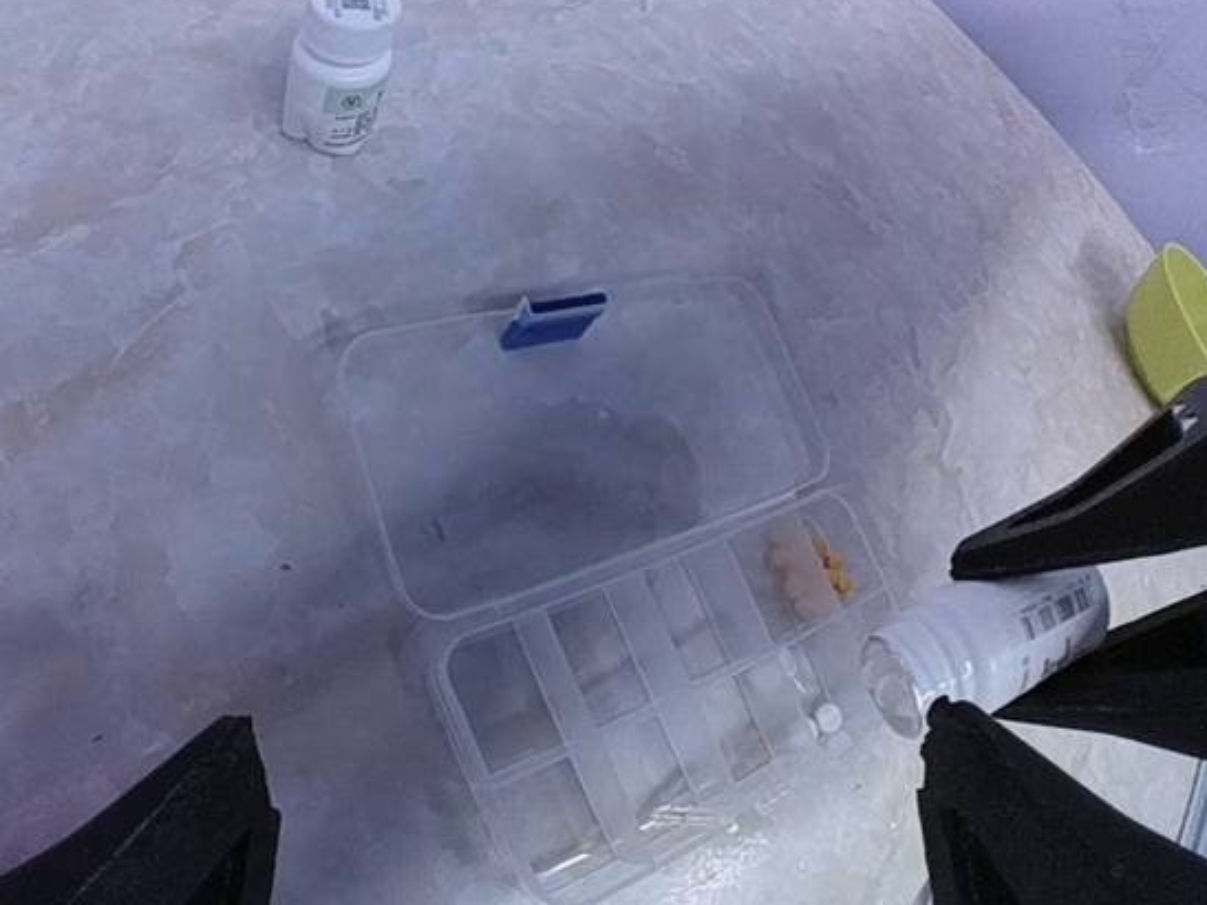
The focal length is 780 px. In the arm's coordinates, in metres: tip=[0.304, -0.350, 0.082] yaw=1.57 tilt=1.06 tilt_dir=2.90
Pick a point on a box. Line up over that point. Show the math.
Box: at (605, 696)
Where the gripper would land: (461, 780)
Gap right in the picture ~ 0.035 m
Gap up in the picture ~ 0.021 m
Picture right, in the arm's axes = (cos(yaw), sin(yaw)) = (cos(1.57), sin(1.57)) = (0.001, 1.000)
Picture up, in the arm's axes = (-sin(yaw), cos(yaw)) = (-1.000, 0.001)
Move = gap right * picture right + gap up * picture up = 0.035 * (0.001, 1.000) + 0.021 * (-1.000, 0.001) = (-0.021, 0.035) m
New position = tip + move = (0.304, -0.350) + (-0.021, 0.035) = (0.283, -0.315) m
Distance to move = sqrt((-0.021)**2 + 0.035**2) = 0.041 m
Lined up already (within 0.02 m)? 0.041 >= 0.02, so no
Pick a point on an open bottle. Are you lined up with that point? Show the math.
Open bottle: at (963, 652)
Where the gripper would land: (461, 780)
Gap right in the picture ~ 0.088 m
Gap up in the picture ~ 0.018 m
Picture right, in the arm's axes = (cos(yaw), sin(yaw)) = (cos(1.57), sin(1.57)) = (0.001, 1.000)
Picture up, in the arm's axes = (-sin(yaw), cos(yaw)) = (-1.000, 0.001)
Move = gap right * picture right + gap up * picture up = 0.088 * (0.001, 1.000) + 0.018 * (-1.000, 0.001) = (-0.018, 0.088) m
New position = tip + move = (0.304, -0.350) + (-0.018, 0.088) = (0.286, -0.262) m
Distance to move = sqrt((-0.018)**2 + 0.088**2) = 0.090 m
Lined up (within 0.02 m)? 0.090 >= 0.02, so no
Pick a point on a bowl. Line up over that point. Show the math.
Bowl: at (1179, 321)
Where the gripper would land: (461, 780)
Gap right in the picture ~ 0.344 m
Gap up in the picture ~ 0.180 m
Picture right, in the arm's axes = (cos(yaw), sin(yaw)) = (cos(1.57), sin(1.57)) = (0.001, 1.000)
Picture up, in the arm's axes = (-sin(yaw), cos(yaw)) = (-1.000, 0.001)
Move = gap right * picture right + gap up * picture up = 0.344 * (0.001, 1.000) + 0.180 * (-1.000, 0.001) = (-0.180, 0.344) m
New position = tip + move = (0.304, -0.350) + (-0.180, 0.344) = (0.124, -0.006) m
Distance to move = sqrt((-0.180)**2 + 0.344**2) = 0.388 m
Lined up already (within 0.02 m)? 0.388 >= 0.02, so no
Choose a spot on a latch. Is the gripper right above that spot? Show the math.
Latch: at (552, 314)
Where the gripper would land: (461, 780)
Gap right in the picture ~ 0.016 m
Gap up in the picture ~ 0.117 m
Picture right, in the arm's axes = (cos(yaw), sin(yaw)) = (cos(1.57), sin(1.57)) = (0.001, 1.000)
Picture up, in the arm's axes = (-sin(yaw), cos(yaw)) = (-1.000, 0.001)
Move = gap right * picture right + gap up * picture up = 0.016 * (0.001, 1.000) + 0.117 * (-1.000, 0.001) = (-0.117, 0.016) m
New position = tip + move = (0.304, -0.350) + (-0.117, 0.016) = (0.187, -0.334) m
Distance to move = sqrt((-0.117)**2 + 0.016**2) = 0.118 m
Lined up (within 0.02 m)? 0.118 >= 0.02, so no
